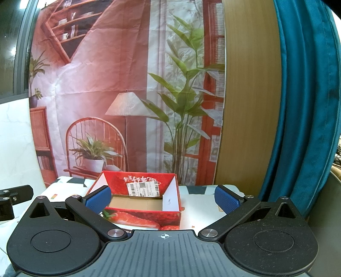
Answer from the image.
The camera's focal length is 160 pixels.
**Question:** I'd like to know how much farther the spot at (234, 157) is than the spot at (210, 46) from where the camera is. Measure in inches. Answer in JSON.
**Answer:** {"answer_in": 6.5}

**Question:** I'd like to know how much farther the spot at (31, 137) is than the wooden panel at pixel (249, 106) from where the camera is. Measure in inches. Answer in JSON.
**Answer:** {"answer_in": 7.8}

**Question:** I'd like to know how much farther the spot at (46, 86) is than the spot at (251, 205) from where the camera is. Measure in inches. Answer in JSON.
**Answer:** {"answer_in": 27.3}

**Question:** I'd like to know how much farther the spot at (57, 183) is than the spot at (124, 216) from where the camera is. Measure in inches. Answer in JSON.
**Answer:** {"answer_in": 12.0}

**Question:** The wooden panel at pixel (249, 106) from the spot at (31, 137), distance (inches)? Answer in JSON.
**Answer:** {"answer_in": 59.4}

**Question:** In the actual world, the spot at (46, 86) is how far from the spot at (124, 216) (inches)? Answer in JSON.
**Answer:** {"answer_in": 37.4}

